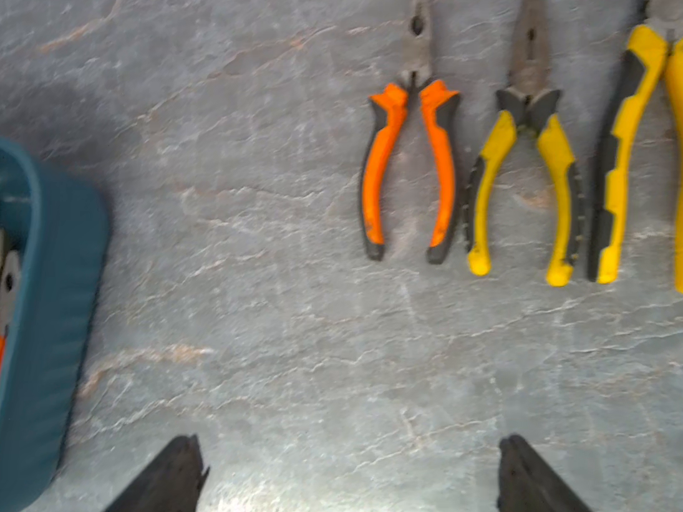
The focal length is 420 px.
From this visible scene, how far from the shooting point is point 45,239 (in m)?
0.250

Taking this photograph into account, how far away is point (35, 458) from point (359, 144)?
277mm

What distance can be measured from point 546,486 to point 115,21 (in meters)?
0.394

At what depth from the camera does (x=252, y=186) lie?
11.09 inches

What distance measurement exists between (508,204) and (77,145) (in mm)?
321

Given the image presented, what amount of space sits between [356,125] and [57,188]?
192 mm

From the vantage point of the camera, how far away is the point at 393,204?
25.6 centimetres

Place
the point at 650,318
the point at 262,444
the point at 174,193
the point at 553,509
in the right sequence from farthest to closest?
the point at 174,193, the point at 262,444, the point at 650,318, the point at 553,509

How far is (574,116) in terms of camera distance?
0.230m

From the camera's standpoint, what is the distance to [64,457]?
0.309m

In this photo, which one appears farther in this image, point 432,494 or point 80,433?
point 80,433

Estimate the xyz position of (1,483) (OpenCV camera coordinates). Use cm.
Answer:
(-19.7, 12.2, 25.2)

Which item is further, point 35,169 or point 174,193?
point 174,193

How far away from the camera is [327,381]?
0.259 meters

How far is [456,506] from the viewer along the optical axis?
0.772 feet

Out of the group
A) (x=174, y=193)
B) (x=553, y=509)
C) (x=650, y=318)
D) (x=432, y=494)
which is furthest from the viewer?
(x=174, y=193)

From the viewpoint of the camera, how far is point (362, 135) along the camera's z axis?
263 mm

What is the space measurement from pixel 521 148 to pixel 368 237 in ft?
0.329

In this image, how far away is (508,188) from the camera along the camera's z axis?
0.238m

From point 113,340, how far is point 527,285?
0.278 m

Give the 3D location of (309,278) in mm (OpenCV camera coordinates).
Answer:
(-20, 12, 267)

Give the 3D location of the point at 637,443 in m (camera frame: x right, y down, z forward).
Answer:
(0.147, 0.086, 0.214)
